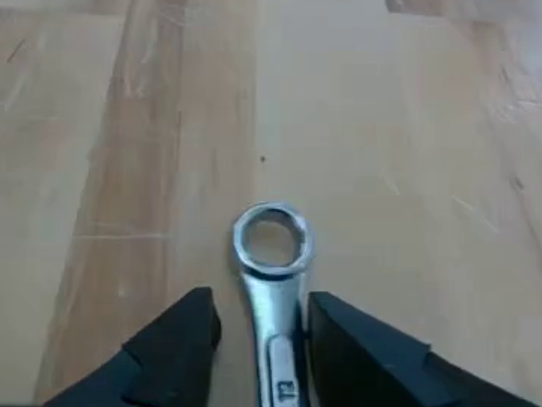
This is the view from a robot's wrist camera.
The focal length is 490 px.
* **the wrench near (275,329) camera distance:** 8.1 centimetres.
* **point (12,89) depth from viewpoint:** 9.6 centimetres.
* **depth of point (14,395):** 7.1 centimetres.
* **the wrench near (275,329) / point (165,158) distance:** 3.8 centimetres.
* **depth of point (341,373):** 7.5 centimetres.
